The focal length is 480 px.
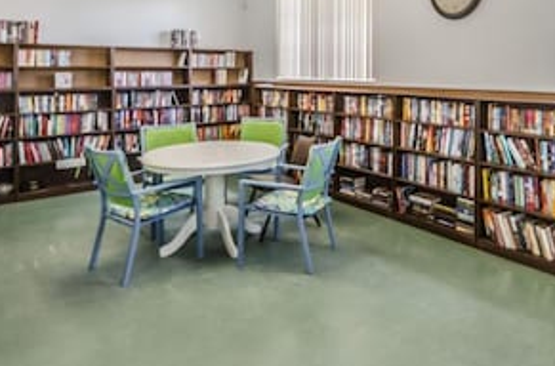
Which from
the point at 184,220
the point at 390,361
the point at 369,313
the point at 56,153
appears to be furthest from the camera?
the point at 56,153

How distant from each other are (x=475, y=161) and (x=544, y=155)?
1.86ft

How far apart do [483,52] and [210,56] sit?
3973 mm

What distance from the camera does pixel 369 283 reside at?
3.20m

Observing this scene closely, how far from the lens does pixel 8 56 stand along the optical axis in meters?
5.69

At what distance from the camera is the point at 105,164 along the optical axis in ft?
11.5

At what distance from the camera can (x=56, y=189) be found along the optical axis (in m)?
5.92

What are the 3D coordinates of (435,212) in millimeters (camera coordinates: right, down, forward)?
(1368, 250, 4006)

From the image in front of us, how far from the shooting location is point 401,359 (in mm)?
2382

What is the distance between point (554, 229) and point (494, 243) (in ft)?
1.68

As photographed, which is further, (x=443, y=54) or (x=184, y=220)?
(x=184, y=220)

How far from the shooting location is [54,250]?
4209 millimetres

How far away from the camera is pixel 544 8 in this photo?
10.3 ft

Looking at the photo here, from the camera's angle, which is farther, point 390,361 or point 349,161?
point 349,161

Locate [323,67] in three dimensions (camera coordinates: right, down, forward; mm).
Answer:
(564, -1357, 5538)

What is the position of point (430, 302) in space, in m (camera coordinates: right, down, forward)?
(0.94, 0.71, 2.90)

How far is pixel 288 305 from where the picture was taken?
300cm

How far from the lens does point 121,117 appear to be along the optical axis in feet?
20.1

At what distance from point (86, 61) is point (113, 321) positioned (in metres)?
3.90

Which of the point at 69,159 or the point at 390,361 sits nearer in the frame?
the point at 390,361

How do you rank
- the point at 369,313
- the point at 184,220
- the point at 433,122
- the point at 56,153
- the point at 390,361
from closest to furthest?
the point at 390,361
the point at 369,313
the point at 433,122
the point at 184,220
the point at 56,153

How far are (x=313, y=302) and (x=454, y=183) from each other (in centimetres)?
159

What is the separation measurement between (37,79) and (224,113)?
2068mm
